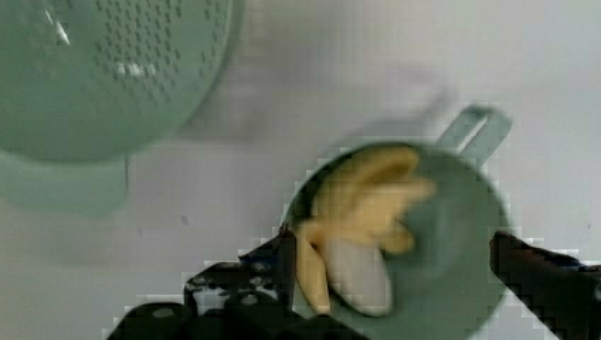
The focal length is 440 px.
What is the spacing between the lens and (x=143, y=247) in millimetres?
256

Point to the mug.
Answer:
(459, 282)

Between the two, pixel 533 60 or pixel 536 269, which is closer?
pixel 536 269

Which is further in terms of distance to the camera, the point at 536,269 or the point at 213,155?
the point at 213,155

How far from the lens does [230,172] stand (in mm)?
268

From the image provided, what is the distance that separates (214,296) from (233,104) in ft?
0.602

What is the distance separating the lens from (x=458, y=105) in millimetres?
284

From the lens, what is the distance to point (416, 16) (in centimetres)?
28.9

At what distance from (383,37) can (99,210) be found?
206mm

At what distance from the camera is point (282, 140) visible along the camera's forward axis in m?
0.272

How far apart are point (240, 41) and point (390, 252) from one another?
0.158 metres

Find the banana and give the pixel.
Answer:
(359, 218)

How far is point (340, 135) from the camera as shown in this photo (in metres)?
0.276

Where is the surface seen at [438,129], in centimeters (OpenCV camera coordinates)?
(8.5, -2.3, 28.1)

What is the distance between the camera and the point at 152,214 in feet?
0.851

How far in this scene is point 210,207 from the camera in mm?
264

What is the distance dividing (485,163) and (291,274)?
0.190 m

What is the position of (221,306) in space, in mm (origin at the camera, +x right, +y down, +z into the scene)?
(-21, 34, 105)
